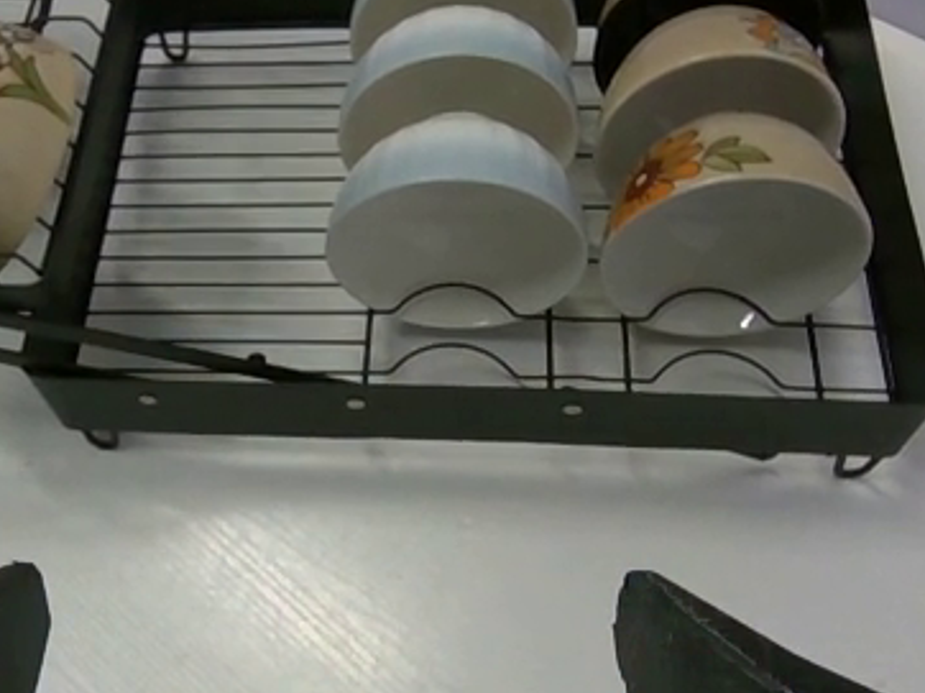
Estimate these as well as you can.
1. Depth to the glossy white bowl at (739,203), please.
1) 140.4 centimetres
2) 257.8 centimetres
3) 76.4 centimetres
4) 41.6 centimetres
4)
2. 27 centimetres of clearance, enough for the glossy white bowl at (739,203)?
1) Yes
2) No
1)
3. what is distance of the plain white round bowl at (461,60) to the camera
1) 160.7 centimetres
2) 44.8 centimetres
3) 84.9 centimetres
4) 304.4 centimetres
2)
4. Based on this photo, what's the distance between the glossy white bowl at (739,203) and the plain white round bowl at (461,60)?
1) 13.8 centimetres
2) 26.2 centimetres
1)
